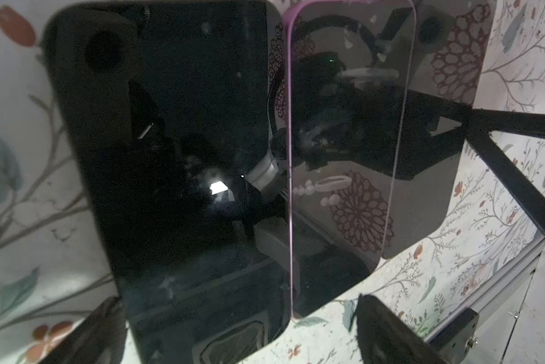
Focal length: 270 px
you're the gripper. is the purple-edged phone at (342, 149) less than 0.14 meters from your fingertips?
(a) No
(b) Yes
-> (b) Yes
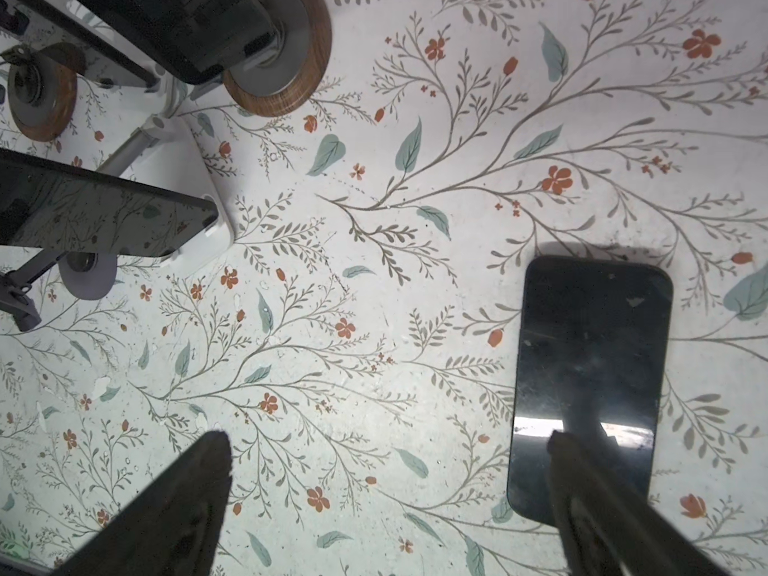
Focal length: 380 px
you're the gripper. is the floral-printed table sheet at (437, 263) less than 0.068 meters from your fingertips?
(a) Yes
(b) No
-> (b) No
